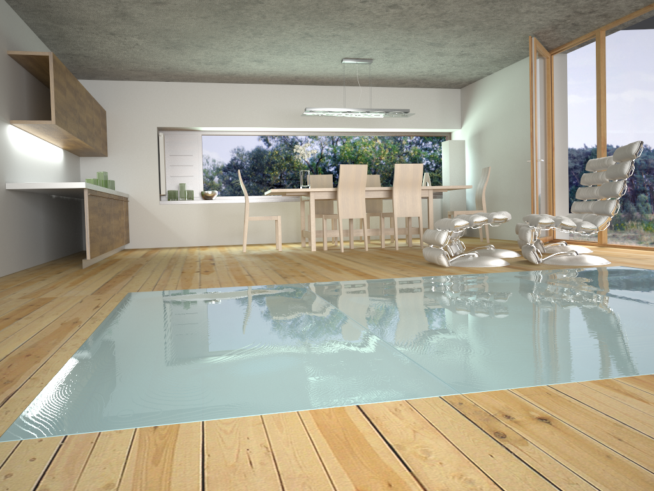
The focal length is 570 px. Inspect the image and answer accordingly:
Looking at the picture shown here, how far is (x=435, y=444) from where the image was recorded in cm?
118

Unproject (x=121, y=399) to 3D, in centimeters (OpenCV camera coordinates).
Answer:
(-55, 46, 151)

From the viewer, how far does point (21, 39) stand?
5.55 metres

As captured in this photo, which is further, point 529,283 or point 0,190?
point 0,190

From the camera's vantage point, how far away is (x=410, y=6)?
549cm

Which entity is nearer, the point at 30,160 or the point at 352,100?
the point at 30,160

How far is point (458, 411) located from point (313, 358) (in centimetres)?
63

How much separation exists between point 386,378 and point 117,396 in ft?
2.46

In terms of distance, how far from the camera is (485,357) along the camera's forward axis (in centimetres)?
184

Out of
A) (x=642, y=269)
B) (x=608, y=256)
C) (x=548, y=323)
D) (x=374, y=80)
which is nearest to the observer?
(x=548, y=323)

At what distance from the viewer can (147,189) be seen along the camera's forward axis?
329 inches

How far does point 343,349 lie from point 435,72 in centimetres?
695

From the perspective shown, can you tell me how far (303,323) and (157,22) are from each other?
445 centimetres

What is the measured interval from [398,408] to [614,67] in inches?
237

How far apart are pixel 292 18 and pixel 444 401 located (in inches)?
200

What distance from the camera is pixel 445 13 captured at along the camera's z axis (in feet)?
18.8

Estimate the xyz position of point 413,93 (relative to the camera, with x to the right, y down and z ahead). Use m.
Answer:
(1.41, -2.21, 9.23)

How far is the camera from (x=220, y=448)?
1182 mm

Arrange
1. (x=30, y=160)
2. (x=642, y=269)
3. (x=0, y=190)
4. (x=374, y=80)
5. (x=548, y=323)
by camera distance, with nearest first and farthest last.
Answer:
1. (x=548, y=323)
2. (x=642, y=269)
3. (x=0, y=190)
4. (x=30, y=160)
5. (x=374, y=80)

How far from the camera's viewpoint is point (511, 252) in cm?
545

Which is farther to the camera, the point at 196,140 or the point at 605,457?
the point at 196,140

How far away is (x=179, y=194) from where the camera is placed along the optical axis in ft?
28.9

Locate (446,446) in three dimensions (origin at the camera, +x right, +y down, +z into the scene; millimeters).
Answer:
(245, 448, 1164)
